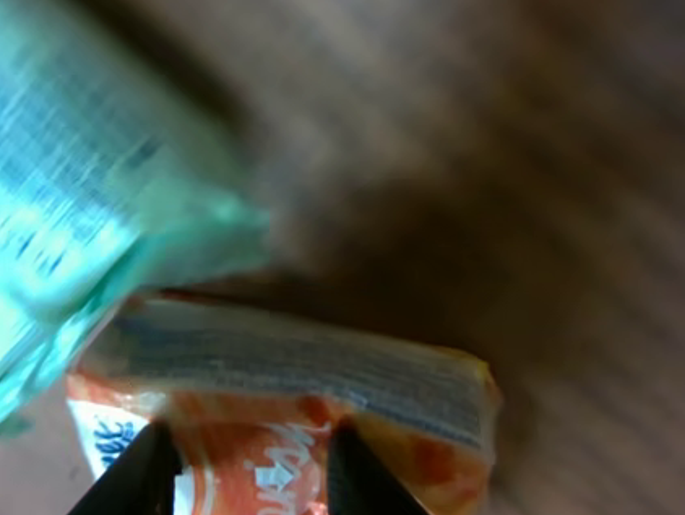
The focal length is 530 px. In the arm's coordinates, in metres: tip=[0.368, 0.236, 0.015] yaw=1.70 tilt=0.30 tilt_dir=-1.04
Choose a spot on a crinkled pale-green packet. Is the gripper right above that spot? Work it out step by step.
Crinkled pale-green packet: pixel (33, 173)
Going straight down, the gripper lands at: (263, 454)
Error right in the image: about -0.025 m
Error up in the image: about 0.056 m
Image right, in the arm's axes = (cos(yaw), sin(yaw)) = (cos(1.70), sin(1.70)) = (-0.129, 0.992)
Image up, in the arm's axes = (-sin(yaw), cos(yaw)) = (-0.992, -0.129)
Move = error right * image right + error up * image up = -0.025 * (-0.129, 0.992) + 0.056 * (-0.992, -0.129) = (-0.052, -0.032) m
New position = tip + move = (0.368, 0.236) + (-0.052, -0.032) = (0.316, 0.204) m
Length of the move = sqrt((-0.052)^2 + (-0.032)^2) = 0.061 m
Lined up (within 0.02 m)? 0.061 >= 0.02, so no
